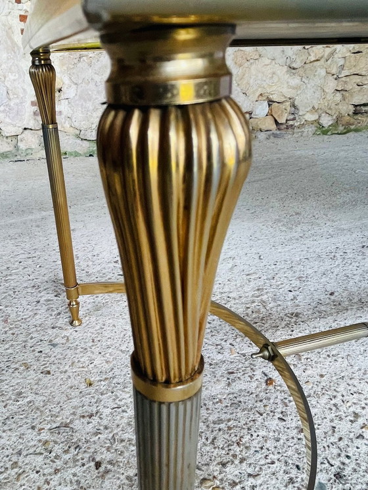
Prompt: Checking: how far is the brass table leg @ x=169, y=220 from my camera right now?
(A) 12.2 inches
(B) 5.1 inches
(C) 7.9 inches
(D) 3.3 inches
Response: (C) 7.9 inches

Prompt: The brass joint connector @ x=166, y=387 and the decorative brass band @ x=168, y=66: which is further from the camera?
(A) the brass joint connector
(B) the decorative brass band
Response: (A) the brass joint connector

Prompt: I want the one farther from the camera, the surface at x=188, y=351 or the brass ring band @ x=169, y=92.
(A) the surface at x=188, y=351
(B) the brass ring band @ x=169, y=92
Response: (A) the surface at x=188, y=351

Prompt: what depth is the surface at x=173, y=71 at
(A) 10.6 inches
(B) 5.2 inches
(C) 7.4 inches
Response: (C) 7.4 inches

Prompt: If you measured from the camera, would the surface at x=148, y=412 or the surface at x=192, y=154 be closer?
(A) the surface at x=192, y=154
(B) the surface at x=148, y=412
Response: (A) the surface at x=192, y=154

